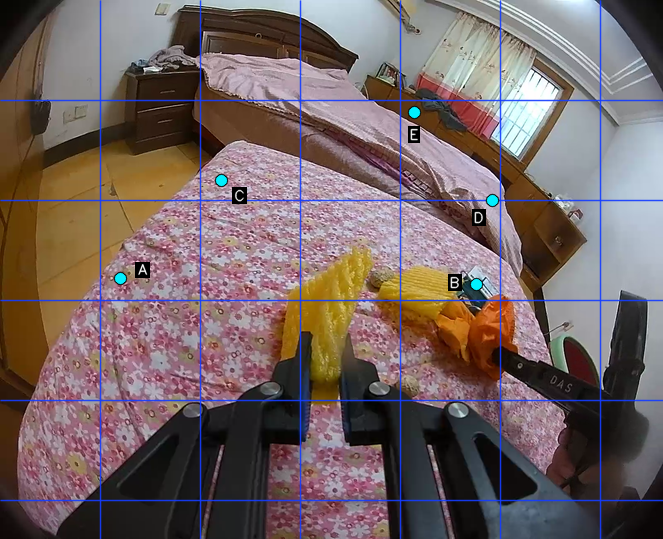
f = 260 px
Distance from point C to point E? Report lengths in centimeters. 317.7
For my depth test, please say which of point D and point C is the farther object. point D
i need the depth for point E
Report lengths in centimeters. 254.5
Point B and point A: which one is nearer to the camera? point A
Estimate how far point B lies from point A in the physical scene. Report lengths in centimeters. 35.7
